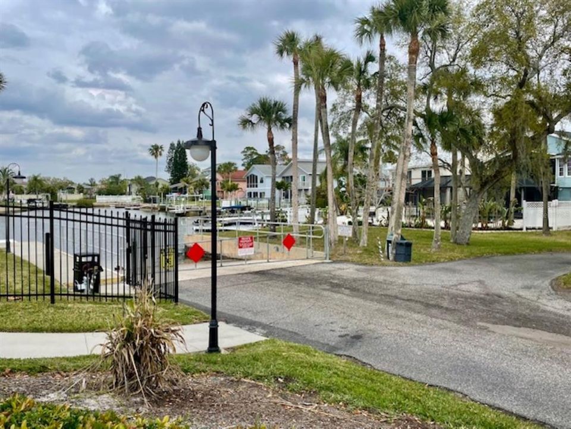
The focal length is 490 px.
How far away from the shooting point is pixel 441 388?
18.3ft

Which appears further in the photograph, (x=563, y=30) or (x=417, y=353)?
(x=563, y=30)

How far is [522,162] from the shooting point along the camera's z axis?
790 inches

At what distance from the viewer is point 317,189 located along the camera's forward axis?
51.1 metres

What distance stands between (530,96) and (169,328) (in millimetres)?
17983

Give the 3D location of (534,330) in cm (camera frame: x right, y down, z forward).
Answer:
(424, 197, 838)

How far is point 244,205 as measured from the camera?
64562 millimetres

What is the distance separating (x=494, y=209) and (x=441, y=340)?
28660 mm

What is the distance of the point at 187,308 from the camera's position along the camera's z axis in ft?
29.5

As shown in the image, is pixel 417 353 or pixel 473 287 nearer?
pixel 417 353

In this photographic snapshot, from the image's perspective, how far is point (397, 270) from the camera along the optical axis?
15.0 m

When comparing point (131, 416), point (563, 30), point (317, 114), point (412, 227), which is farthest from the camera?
point (412, 227)

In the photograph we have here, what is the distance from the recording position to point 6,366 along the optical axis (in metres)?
5.00

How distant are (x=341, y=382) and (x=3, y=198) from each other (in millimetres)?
32587

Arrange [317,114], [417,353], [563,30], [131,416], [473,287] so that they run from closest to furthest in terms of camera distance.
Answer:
[131,416], [417,353], [473,287], [563,30], [317,114]

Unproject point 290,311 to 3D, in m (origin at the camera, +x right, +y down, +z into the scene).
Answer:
(0.10, 1.84, 9.30)

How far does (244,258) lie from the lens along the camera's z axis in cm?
1842

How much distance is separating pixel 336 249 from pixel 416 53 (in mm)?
7958

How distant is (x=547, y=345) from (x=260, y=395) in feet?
16.7

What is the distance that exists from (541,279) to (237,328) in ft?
32.2

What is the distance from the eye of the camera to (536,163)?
24.1 metres

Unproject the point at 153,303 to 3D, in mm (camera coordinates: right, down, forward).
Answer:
(-1296, 875, 4840)
